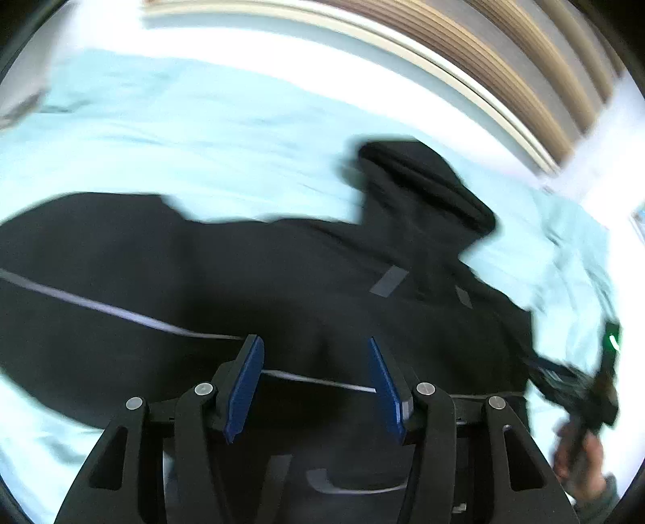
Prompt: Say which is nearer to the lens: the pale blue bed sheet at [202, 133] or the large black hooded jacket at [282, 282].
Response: The large black hooded jacket, I think.

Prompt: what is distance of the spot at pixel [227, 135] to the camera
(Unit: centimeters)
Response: Approximately 35.6cm.

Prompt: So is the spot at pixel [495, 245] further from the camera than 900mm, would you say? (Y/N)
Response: N

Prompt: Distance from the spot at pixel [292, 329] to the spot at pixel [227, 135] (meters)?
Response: It comes to 0.339m.

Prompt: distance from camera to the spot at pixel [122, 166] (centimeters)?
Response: Close to 25.4cm.

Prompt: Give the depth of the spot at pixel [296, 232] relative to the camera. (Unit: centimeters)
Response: I'd say 28.4cm.

